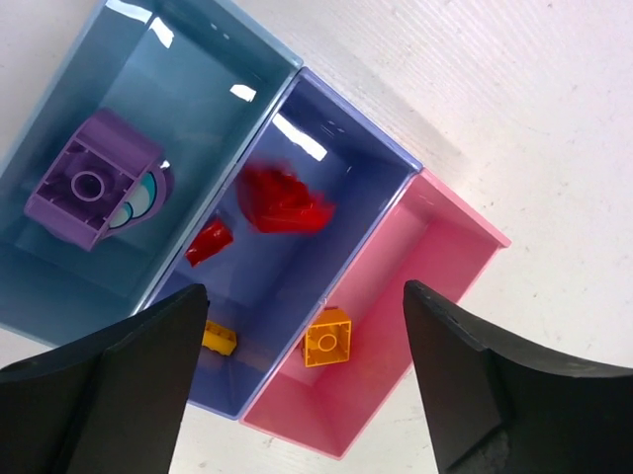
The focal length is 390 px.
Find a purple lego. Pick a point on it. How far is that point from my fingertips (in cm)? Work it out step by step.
Where the fingertips would meet: pixel (304, 290), depth ≈ 14.9 cm
Purple lego: pixel (109, 182), depth ≈ 17.1 cm
Ahead = object depth - fingertip depth = 17.1 - 14.9 = 2.2 cm
Right of the fingertips ≈ -8.7 cm
Down from the fingertips ≈ -4.5 cm
Straight-line distance = √(ahead² + right² + down²) = √(2.2² + (-8.7)² + (-4.5)²) = 10.0 cm
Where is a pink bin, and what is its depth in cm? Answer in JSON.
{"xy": [431, 239], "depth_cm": 27.3}
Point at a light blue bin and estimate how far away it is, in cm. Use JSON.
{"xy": [188, 69], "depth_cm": 21.5}
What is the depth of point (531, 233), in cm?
31.5
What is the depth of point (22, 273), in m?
0.200
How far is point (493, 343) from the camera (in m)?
0.085
